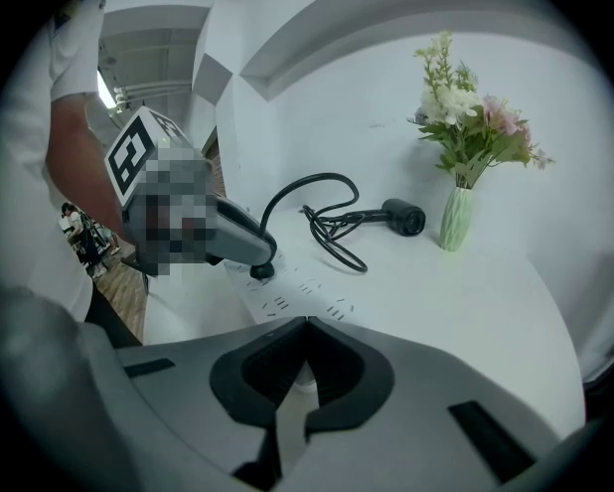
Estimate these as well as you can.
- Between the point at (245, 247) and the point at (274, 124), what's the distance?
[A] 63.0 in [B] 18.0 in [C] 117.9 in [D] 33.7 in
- D
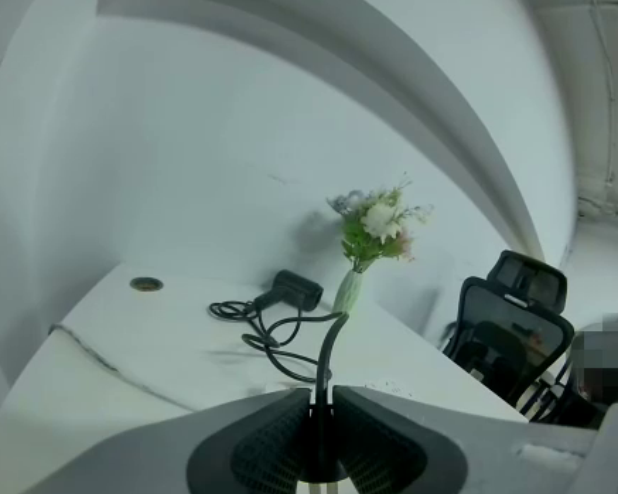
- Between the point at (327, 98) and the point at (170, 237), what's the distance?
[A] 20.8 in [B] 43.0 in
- A
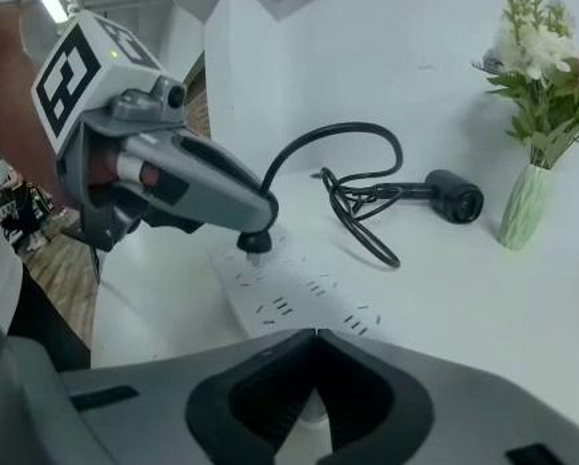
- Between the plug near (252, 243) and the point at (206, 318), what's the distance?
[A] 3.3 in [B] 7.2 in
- A
